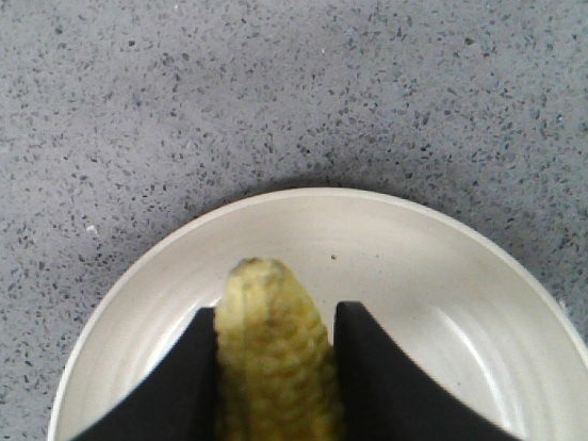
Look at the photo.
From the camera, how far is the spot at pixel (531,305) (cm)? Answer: 19.6 cm
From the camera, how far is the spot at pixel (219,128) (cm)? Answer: 22.9 cm
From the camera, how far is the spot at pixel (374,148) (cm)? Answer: 22.4 cm
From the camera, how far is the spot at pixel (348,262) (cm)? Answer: 21.2 cm
